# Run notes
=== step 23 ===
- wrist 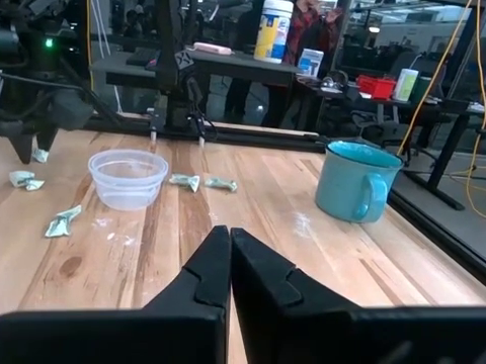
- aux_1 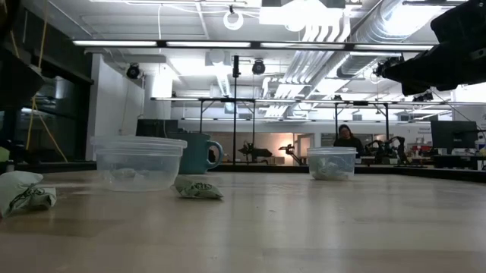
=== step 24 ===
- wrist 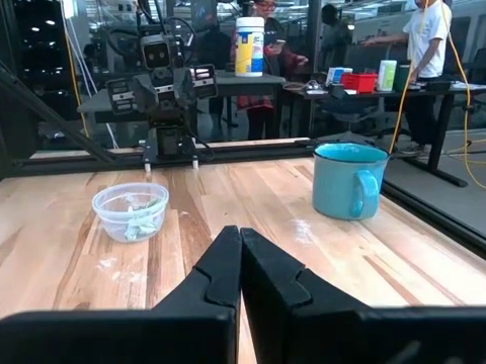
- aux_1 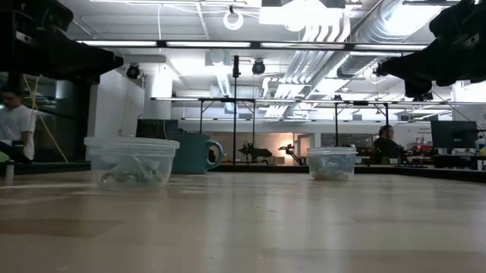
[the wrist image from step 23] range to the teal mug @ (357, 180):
456 millimeters
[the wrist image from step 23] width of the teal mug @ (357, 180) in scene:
95 millimeters
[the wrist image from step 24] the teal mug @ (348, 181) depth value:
468 millimeters
